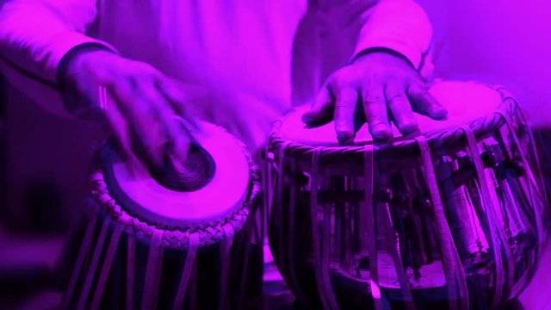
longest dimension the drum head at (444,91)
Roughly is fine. About 8 inches.
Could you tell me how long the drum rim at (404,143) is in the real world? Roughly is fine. About 9 inches.
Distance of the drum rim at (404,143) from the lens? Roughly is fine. About 25 inches.
